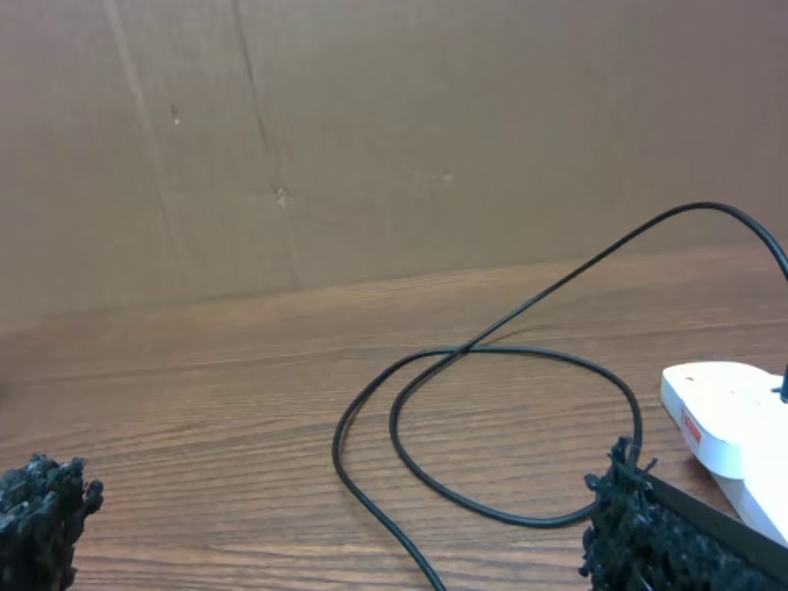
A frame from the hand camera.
Prompt: To hide the white adapter, which half of the photo should you cover, the right or left?
Response: Right

Prompt: If the gripper moved right, as seen from its wrist camera, would that carry it toward the white adapter?
Response: Yes

